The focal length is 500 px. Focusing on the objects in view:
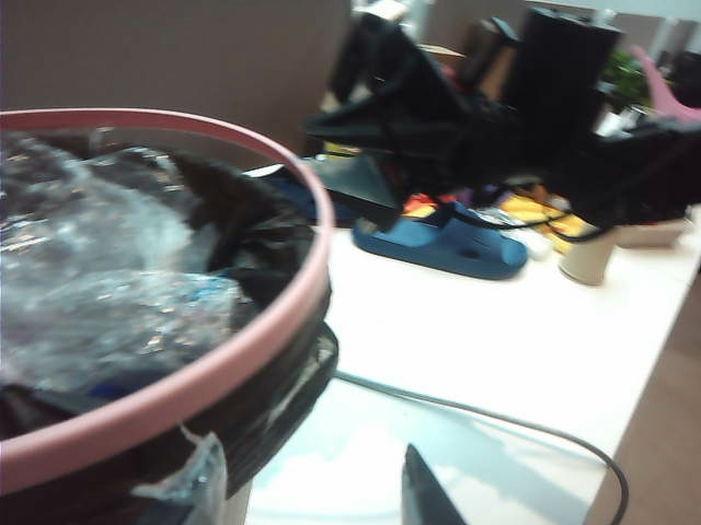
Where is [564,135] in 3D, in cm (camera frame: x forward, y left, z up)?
(32.3, -13.2, 8.3)

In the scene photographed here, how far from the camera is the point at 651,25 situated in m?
2.550

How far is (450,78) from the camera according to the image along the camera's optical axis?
279 mm

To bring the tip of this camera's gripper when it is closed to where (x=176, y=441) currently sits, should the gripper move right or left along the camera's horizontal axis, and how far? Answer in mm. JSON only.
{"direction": "left", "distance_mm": 46}

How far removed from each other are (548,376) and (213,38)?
2.080 feet

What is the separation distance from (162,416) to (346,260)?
1.962ft

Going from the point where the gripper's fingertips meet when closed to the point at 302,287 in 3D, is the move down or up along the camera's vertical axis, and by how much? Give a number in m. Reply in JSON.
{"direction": "up", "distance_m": 0.029}

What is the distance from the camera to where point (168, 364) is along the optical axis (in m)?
0.170

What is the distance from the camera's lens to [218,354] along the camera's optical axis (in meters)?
0.162

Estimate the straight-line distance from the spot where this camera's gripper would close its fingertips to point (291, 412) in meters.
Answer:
0.156

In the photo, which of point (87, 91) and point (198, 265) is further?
point (87, 91)

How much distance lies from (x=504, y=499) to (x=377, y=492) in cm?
11.6

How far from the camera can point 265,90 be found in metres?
0.819

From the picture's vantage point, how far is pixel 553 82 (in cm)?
30.5

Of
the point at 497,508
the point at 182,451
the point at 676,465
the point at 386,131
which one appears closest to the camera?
the point at 182,451

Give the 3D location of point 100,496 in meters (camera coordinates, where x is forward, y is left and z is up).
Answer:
(0.140, 0.073, -0.065)

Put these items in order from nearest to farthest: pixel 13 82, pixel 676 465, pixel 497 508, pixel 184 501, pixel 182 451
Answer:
pixel 184 501, pixel 182 451, pixel 497 508, pixel 13 82, pixel 676 465

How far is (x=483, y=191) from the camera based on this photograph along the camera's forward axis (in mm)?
339

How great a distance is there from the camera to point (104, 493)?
0.463 feet

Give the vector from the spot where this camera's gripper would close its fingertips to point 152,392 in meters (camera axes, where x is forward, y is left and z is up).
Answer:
(0.052, 0.052, 0.000)

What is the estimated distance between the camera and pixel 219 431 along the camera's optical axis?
6.38 inches

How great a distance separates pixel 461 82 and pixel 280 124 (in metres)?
0.652

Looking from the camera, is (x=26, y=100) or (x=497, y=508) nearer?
(x=497, y=508)

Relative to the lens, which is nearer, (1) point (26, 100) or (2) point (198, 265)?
(2) point (198, 265)

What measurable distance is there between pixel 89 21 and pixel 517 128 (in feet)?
1.712

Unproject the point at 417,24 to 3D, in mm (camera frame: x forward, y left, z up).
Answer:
(1053, -122, 506)

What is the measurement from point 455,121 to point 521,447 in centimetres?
36.4
